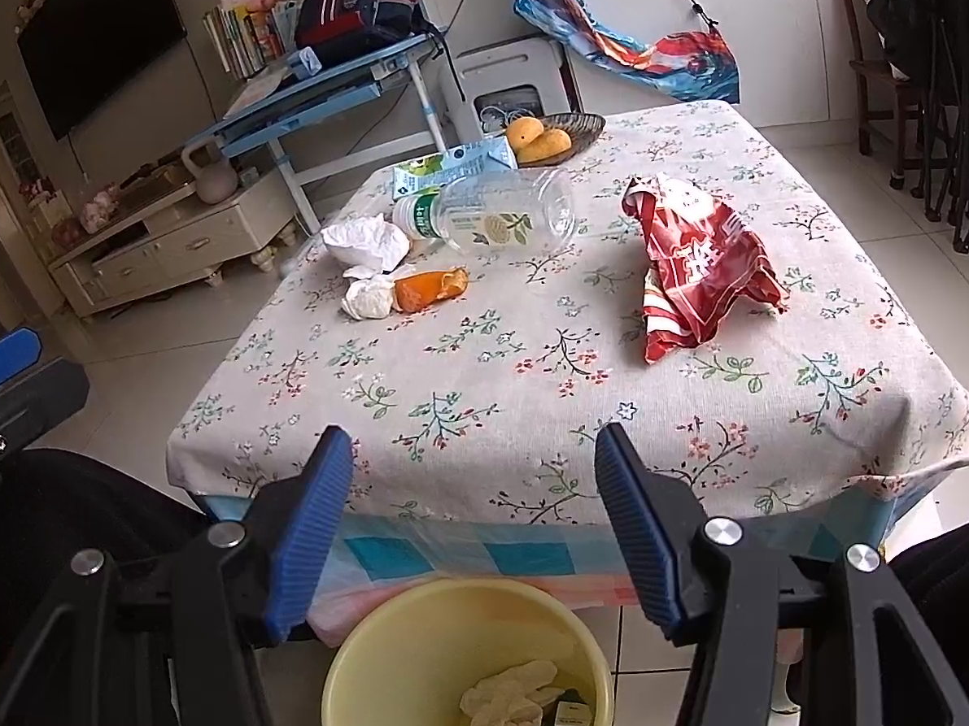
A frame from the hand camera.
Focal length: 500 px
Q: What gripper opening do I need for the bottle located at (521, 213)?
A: 0.062 meters
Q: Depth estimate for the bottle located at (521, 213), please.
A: 0.352 meters
